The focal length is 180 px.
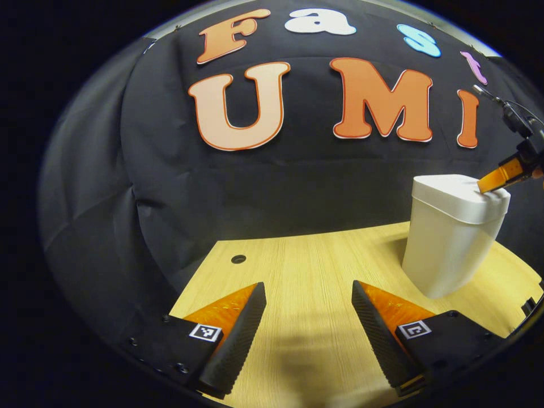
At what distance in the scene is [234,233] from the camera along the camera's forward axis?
0.637m

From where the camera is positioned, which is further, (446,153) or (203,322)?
(446,153)

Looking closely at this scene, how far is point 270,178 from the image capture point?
1.739 ft

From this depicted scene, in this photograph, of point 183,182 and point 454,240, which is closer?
point 454,240

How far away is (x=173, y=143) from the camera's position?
0.495 meters

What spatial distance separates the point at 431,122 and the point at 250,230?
77.4cm

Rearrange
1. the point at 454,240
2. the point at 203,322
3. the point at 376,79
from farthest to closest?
the point at 376,79, the point at 454,240, the point at 203,322

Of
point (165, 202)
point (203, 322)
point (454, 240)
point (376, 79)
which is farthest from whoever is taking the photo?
point (165, 202)

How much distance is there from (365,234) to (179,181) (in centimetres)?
67.7

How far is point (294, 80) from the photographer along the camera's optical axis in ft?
1.303

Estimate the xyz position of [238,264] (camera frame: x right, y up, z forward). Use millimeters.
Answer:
(-121, -229, 575)

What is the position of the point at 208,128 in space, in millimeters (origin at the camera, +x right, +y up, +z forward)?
(-198, 251, 477)

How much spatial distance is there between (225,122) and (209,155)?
123 mm

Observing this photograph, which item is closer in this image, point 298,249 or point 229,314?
point 229,314

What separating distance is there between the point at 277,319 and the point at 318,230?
1.186 ft

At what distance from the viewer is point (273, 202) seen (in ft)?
1.852

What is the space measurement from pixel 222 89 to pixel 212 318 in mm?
580

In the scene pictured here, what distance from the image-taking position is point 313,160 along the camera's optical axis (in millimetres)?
492

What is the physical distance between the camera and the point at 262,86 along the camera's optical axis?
412 mm

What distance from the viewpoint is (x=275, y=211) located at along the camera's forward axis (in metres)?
0.578

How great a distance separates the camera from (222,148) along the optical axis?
49.9 centimetres

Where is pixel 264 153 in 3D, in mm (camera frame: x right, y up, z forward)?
(-24, 163, 499)

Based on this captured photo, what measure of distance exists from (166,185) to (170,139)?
16.4 cm
